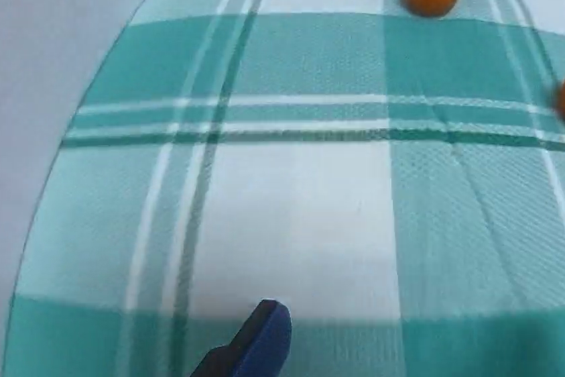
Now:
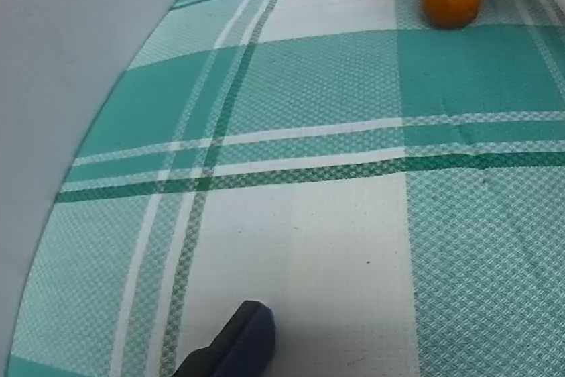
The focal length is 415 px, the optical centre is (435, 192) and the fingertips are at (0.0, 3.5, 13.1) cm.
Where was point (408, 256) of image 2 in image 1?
[391, 208]
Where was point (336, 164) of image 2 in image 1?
[331, 129]
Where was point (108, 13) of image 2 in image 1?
out of view
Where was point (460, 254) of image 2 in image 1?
[432, 209]
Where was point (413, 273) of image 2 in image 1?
[395, 221]
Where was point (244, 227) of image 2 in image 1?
[252, 177]
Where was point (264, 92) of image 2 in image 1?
[266, 60]
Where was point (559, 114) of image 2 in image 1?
[517, 104]
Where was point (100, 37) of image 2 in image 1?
out of view
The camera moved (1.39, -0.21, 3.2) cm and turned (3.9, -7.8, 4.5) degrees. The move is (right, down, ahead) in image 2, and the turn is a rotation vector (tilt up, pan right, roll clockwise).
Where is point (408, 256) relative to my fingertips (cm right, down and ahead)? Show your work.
In image 1: (391, 208)
Lens distortion: small
With the camera's turn undone = (391, 208) rotated by (-3.9, 7.8, -4.5) degrees = (450, 237)
Parallax in x = 450 - 408 = 42 px
Pixels from centre = 450 - 435 = 15 px
Depth = (focal length × move right - pixels from centre × move ahead) / parallax = (415 × 1.39 - 15 × 3.2) / 42 = (576.85 - 48) / 42 = 528.85 / 42 = 12.6 cm
Right of the camera = (x - centre x) × depth / focal length = (408 - 435) × 12.6 / 415 = -0.8 cm
Down from the camera = (y - centre y) × depth / focal length = (256 - 192) × 12.6 / 415 = 1.9 cm
Offset = (right, down, depth) - fingertips = (-0.8, 1.9, 12.6) - (0.0, 3.5, 13.1) = (-0.8, -1.6, -0.5) cm
Would closing now pinch that exact spot? maybe
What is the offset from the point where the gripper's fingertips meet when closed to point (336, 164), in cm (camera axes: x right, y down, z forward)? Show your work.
In image 1: (331, 129)
Lens distortion: small
With the camera's turn undone = (331, 129) rotated by (-3.9, 7.8, -4.5) degrees = (387, 165)
Parallax in x = 387 - 336 = 51 px
Pixels from centre = 387 - 435 = -48 px
Depth = (focal length × move right - pixels from centre × move ahead) / parallax = (415 × 1.39 - (-48) × 3.2) / 51 = (576.85 - (-153.6)) / 51 = 730.45 / 51 = 14.3 cm
Right of the camera = (x - centre x) × depth / focal length = (336 - 435) × 14.3 / 415 = -3.4 cm
Down from the camera = (y - centre y) × depth / focal length = (164 - 192) × 14.3 / 415 = -1.0 cm
Offset = (right, down, depth) - fingertips = (-3.4, -1.0, 14.3) - (0.0, 3.5, 13.1) = (-3.4, -4.5, 1.2) cm
Would closing now pinch that exact spot? no
